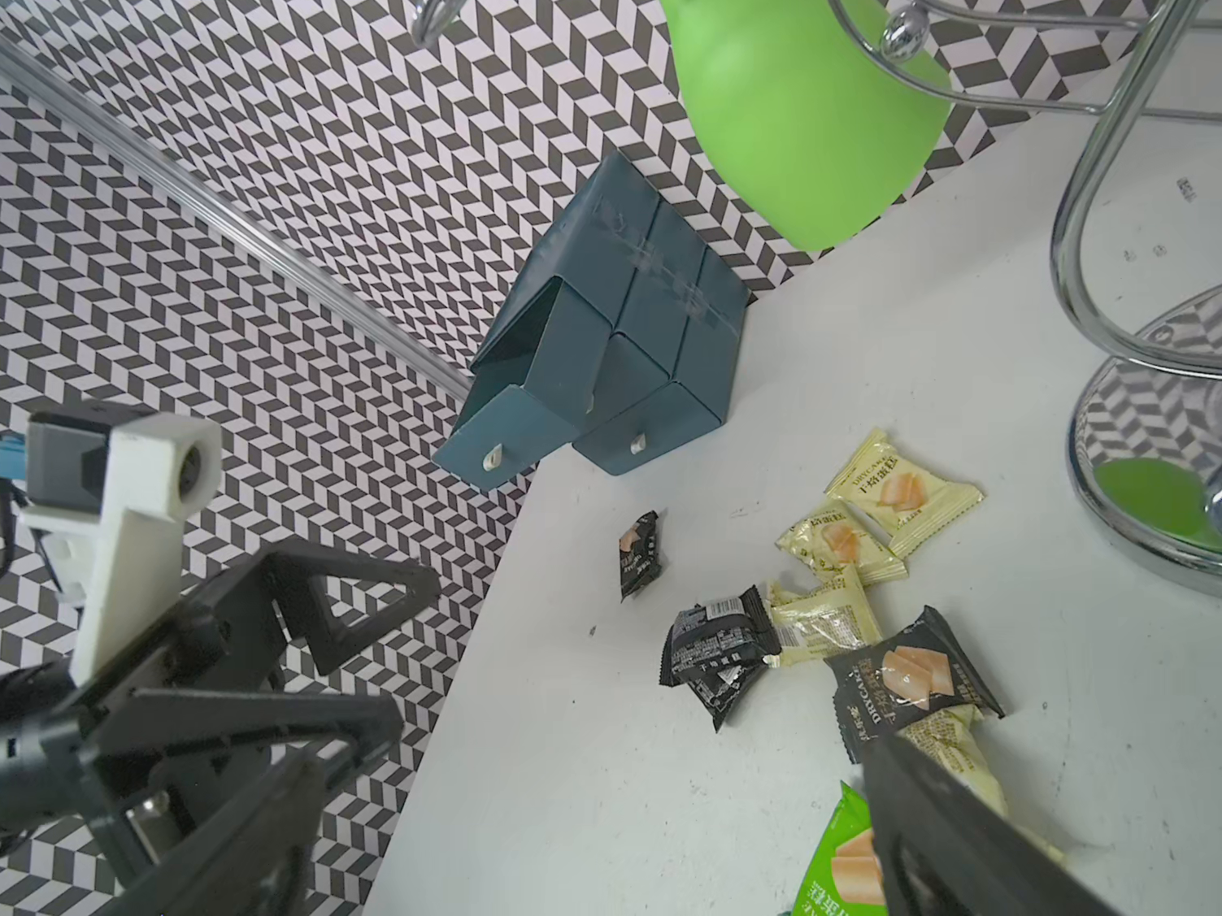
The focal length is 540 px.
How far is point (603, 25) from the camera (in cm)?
49.2
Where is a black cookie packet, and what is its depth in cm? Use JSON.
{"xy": [641, 541], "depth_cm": 51.6}
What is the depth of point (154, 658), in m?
0.196
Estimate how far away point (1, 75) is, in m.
0.739
